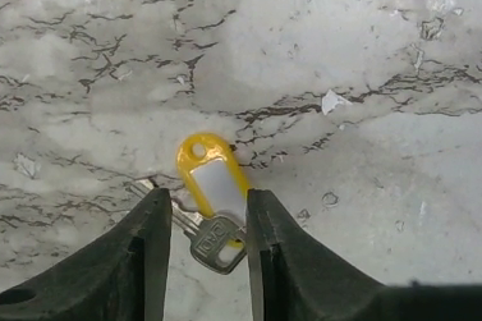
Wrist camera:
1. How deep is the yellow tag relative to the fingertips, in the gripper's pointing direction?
32 mm
